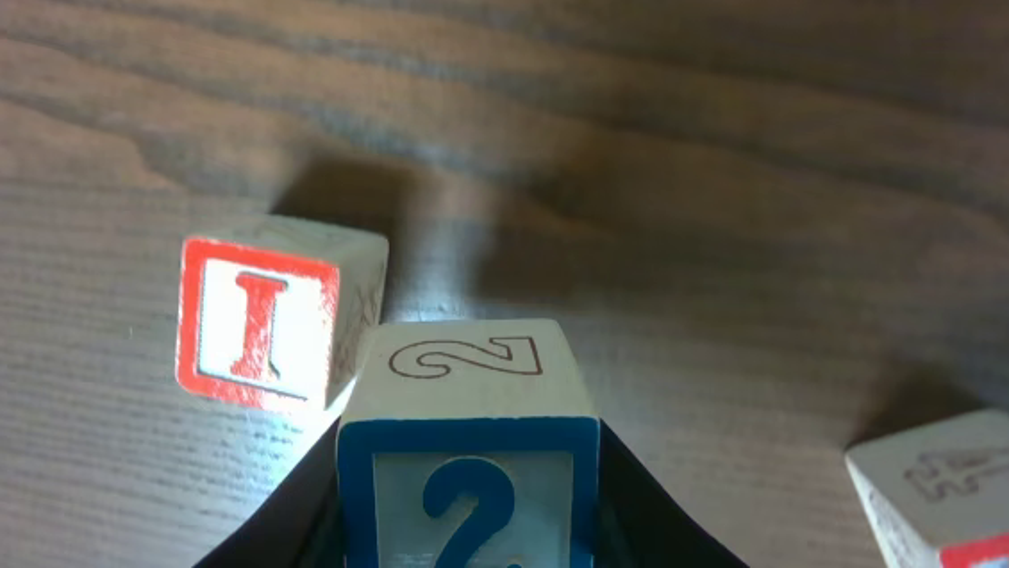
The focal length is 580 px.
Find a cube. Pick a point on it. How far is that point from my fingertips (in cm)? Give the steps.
Where the fingertips would meet: at (457, 456), depth ≈ 9.5 cm
Cube: at (470, 422), depth ≈ 6.8 cm
Forward = object depth - fingertip depth = 6.8 - 9.5 = -2.7 cm
Right of the fingertips ≈ 0.2 cm
Down from the fingertips ≈ -1.4 cm
Total distance = sqrt(forward^2 + right^2 + down^2) = sqrt((-2.7)^2 + 0.2^2 + (-1.4)^2) = 3.0 cm
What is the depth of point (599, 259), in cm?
12.1
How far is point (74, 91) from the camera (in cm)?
13.5
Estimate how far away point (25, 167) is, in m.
0.140
